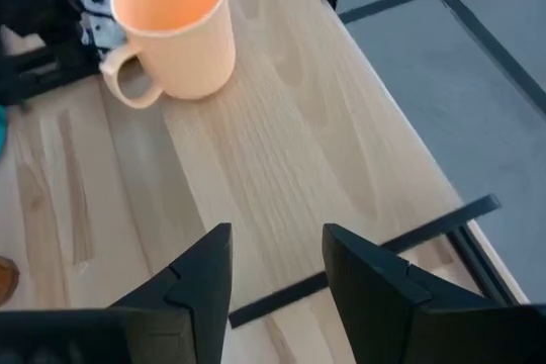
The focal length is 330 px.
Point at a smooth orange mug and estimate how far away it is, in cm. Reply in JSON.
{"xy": [176, 43], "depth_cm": 23.7}
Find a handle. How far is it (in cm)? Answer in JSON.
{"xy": [128, 50], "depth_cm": 24.0}
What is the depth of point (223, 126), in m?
0.30
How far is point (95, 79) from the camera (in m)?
0.51
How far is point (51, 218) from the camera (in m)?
0.43
